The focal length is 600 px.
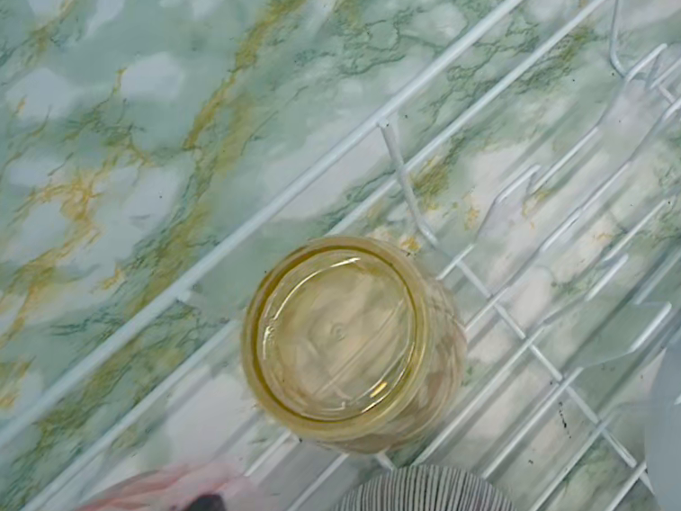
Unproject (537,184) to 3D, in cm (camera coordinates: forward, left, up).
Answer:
(32.0, -10.9, 3.6)

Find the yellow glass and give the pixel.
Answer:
(351,345)

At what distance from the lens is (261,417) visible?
0.329 meters

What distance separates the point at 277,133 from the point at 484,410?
0.178 m

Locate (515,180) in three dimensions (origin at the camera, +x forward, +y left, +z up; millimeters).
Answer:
(322, -96, 39)

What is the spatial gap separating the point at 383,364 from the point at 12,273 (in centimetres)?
22.9

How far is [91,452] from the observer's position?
339mm

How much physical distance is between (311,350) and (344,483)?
0.124 metres

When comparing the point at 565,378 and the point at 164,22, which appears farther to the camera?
the point at 164,22

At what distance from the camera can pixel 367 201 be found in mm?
335

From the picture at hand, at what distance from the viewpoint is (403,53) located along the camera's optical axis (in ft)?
1.138

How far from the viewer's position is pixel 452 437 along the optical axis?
1.022ft

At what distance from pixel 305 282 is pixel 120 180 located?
17.9 centimetres

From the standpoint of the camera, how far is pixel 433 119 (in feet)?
1.109

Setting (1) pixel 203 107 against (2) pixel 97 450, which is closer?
(2) pixel 97 450

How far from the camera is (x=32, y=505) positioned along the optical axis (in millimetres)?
342

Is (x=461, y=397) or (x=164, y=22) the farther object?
(x=164, y=22)

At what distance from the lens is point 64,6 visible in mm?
383
